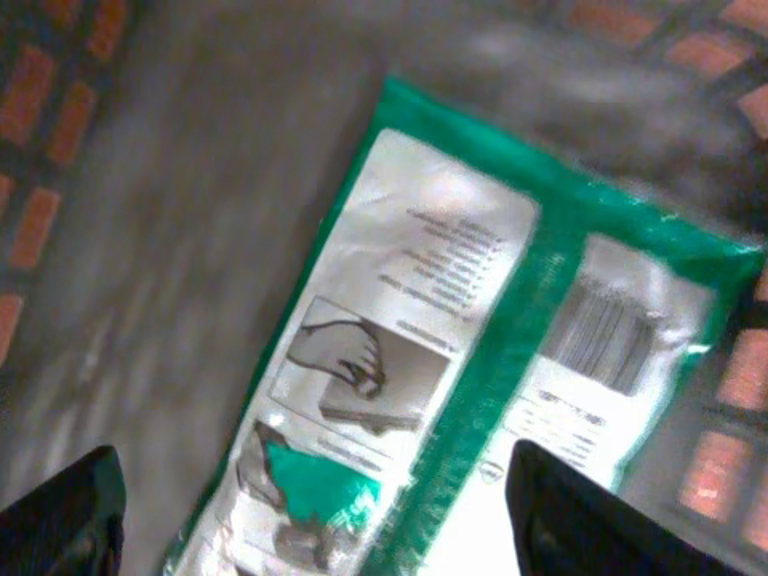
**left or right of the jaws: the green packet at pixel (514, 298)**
right

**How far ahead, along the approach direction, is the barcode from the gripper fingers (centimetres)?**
7.9 centimetres

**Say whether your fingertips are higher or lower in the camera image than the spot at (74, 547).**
higher

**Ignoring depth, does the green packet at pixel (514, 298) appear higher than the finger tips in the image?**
yes

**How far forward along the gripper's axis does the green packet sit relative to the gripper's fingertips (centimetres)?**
8.5 centimetres

